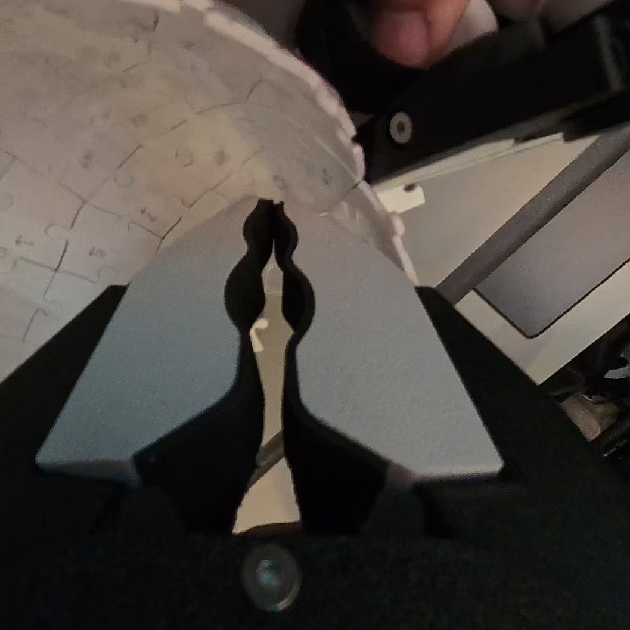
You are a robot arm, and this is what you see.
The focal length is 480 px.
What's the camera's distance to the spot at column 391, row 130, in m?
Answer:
0.092 m.
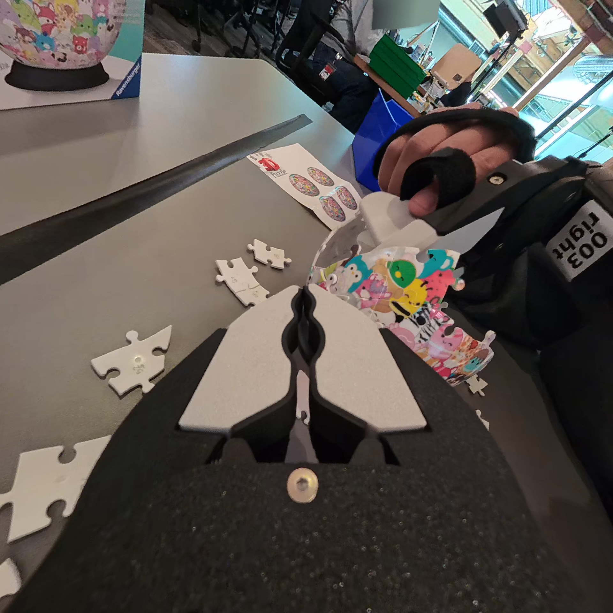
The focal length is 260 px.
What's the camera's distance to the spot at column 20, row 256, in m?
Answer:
0.139 m.
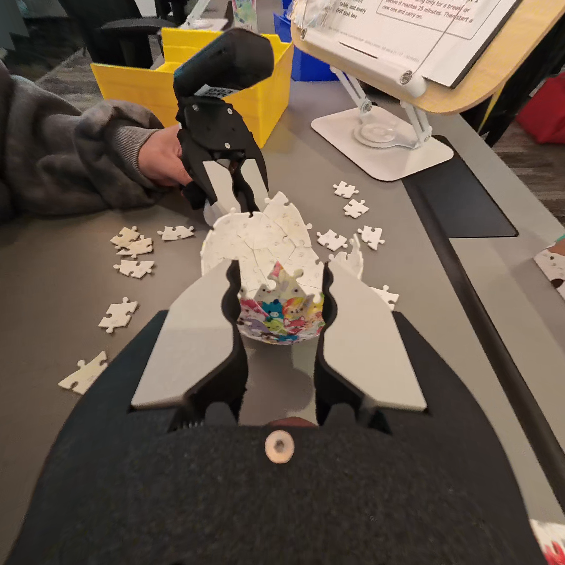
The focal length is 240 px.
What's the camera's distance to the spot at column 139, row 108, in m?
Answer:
0.305 m.
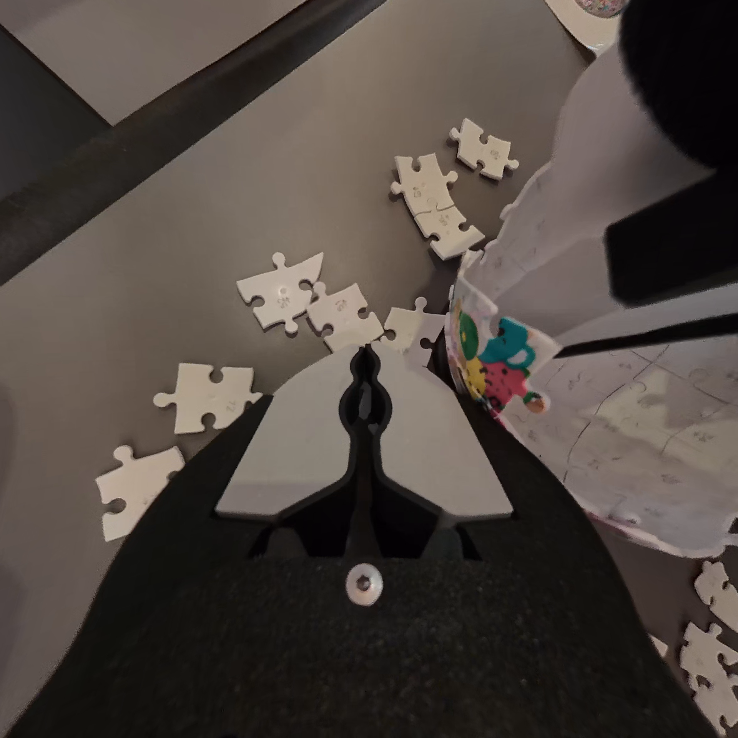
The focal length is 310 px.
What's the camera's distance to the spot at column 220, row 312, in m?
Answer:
0.134 m.
